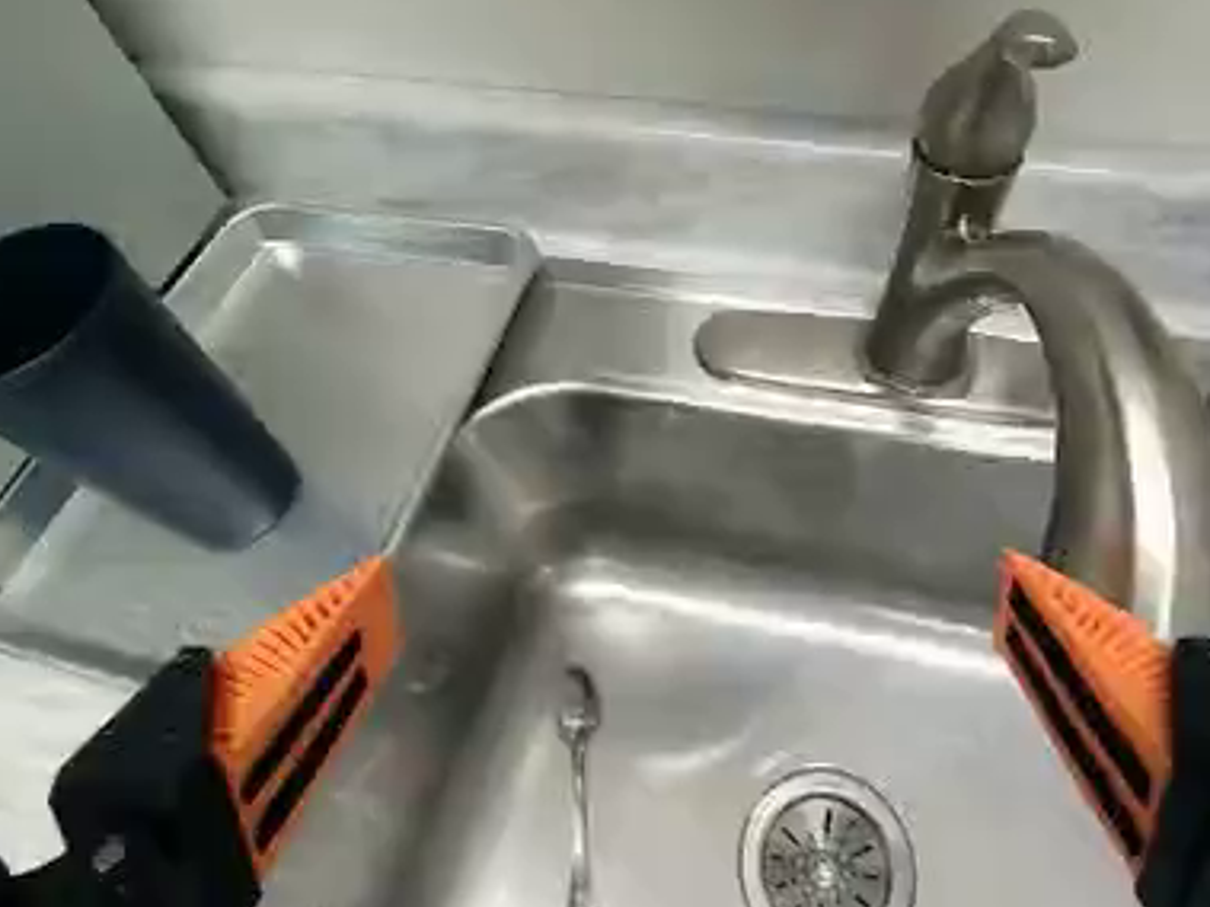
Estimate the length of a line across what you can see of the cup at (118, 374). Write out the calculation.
Real size ≈ 8.3 cm
Edges: (62, 467), (162, 304)
Apparent size = √((162 − 62)² + (467 − 304)²) = 191 px
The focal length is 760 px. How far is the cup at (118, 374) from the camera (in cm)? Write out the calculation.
Depth = focal length × real size ÷ apparent size = 760 × 8.3 ÷ 191 = 33.0 cm
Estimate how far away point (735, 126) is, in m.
0.459
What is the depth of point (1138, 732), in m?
0.123
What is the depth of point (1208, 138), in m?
0.416
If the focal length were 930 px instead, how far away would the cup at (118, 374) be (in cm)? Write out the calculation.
Depth = focal length × real size ÷ apparent size = 930 × 8.3 ÷ 191 = 40.4 cm
